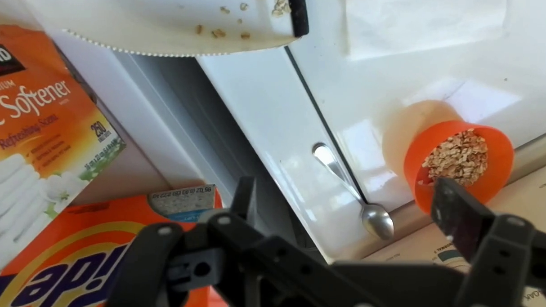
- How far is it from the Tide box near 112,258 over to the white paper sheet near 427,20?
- Looks like 38.0cm.
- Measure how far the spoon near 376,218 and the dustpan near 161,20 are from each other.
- My estimate is 33.6cm.
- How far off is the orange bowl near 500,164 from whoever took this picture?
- About 39.0cm.
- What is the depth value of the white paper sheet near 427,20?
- 33.7cm from the camera.
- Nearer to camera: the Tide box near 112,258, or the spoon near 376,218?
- Closer: the Tide box
